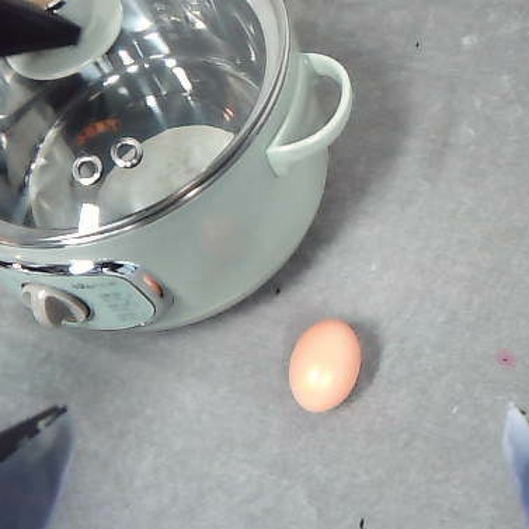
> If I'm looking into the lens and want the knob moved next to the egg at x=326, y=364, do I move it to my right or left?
left
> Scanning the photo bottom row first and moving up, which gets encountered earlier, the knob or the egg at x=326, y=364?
the egg
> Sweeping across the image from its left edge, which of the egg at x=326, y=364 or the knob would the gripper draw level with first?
the knob
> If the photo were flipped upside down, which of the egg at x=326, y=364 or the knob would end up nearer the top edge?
the egg
